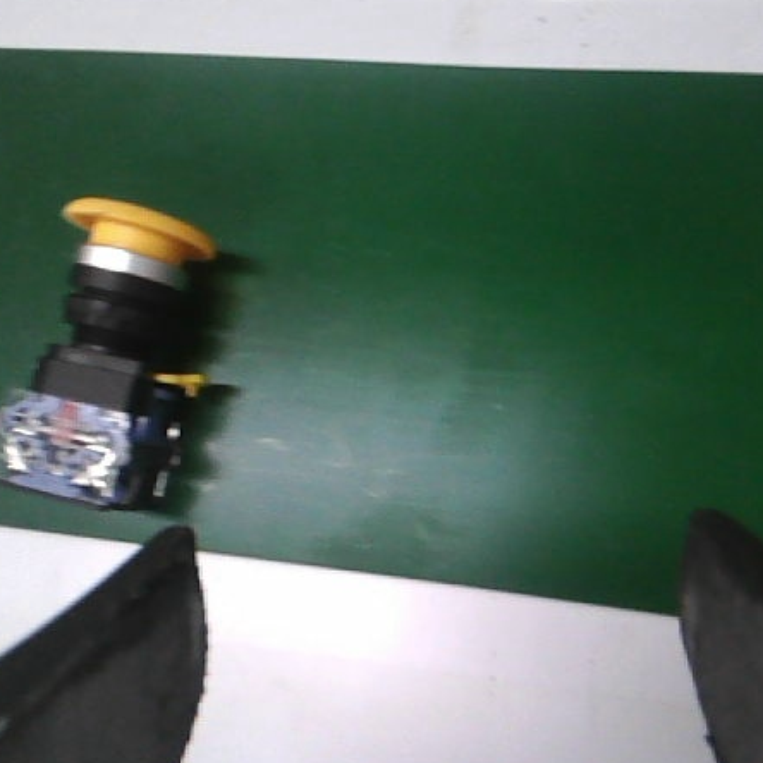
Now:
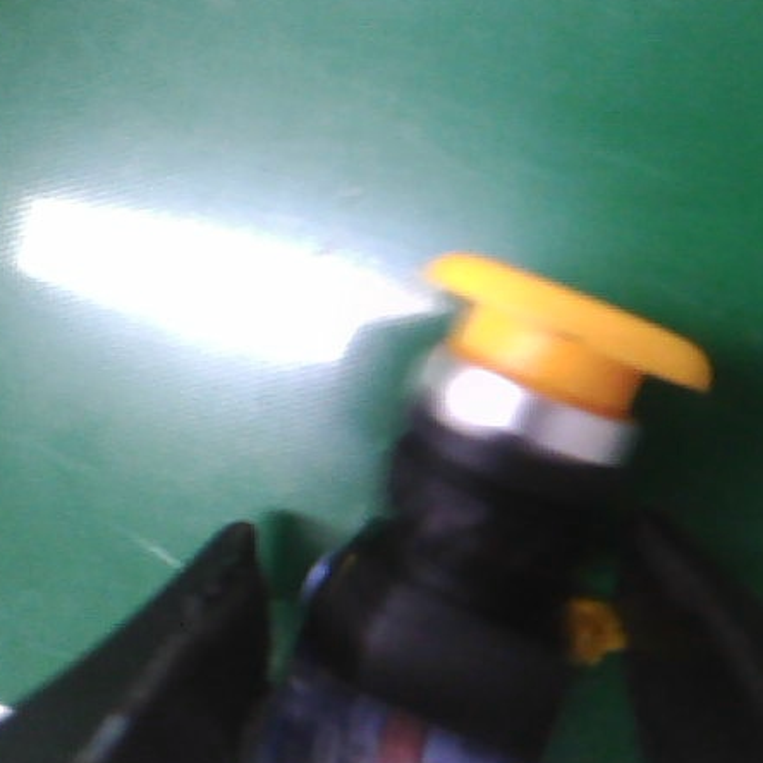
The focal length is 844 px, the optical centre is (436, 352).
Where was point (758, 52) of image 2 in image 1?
[495, 138]
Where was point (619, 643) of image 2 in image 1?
on the gripper
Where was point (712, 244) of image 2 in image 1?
[485, 235]
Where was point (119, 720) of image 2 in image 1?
on the gripper
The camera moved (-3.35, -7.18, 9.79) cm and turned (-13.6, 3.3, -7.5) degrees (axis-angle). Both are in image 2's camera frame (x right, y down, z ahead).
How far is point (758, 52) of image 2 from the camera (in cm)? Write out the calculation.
Match in image 1: (495, 138)
Lens distortion: small
Corrected for the turn = (495, 138) rotated by (13.6, -3.3, 7.5) degrees = (493, -84)
Parallax in x = 493 - 758 = -265 px
Pixels from centre = 493 - 436 = 57 px
Depth = (focal length * move right - pixels from centre * move ahead) / parallax = (844 * (-3.35) - 57 * 9.79) / (-265) = (-2827.4 - 558.03) / (-265) = -3385.43 / (-265) = 12.8 cm
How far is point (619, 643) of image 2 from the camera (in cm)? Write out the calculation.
Match in image 1: it moves with the camera, so can't triangulate
Depth by eye ≈ 11.4 cm
